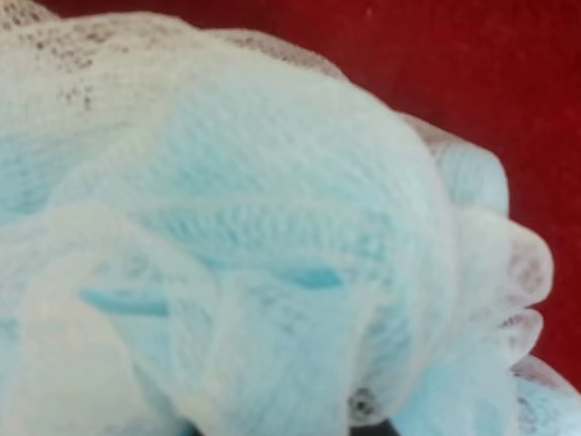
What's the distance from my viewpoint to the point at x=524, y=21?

18 centimeters

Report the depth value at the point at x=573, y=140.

18 centimeters

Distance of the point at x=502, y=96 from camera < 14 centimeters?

No

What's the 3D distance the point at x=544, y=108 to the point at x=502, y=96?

1 centimeter

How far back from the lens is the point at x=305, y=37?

19 centimeters

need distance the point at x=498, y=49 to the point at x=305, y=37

5 centimeters

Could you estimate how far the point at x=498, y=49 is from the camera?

18 centimeters

